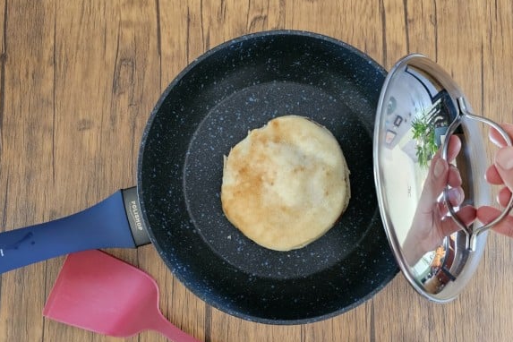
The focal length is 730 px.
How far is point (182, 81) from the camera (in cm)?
61.7
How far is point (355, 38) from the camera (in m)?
0.63
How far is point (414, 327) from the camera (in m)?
0.60
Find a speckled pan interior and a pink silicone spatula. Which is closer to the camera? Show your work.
Speckled pan interior: at (213, 133), depth ~ 65.6 cm
Pink silicone spatula: at (138, 310), depth ~ 59.0 cm
Compare the depths: 59.0 < 65.6
Answer: pink silicone spatula
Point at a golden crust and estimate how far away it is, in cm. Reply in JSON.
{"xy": [286, 183], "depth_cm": 62.9}
